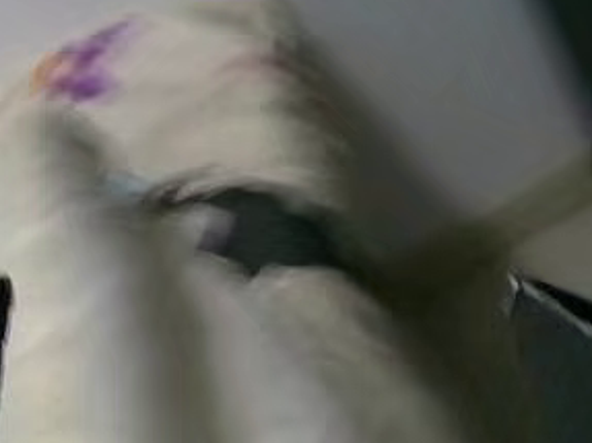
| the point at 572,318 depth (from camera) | 10 cm |
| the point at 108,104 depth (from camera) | 75 cm |
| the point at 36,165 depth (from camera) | 35 cm |
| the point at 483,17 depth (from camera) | 91 cm |
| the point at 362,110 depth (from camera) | 93 cm |
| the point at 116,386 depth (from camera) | 23 cm |
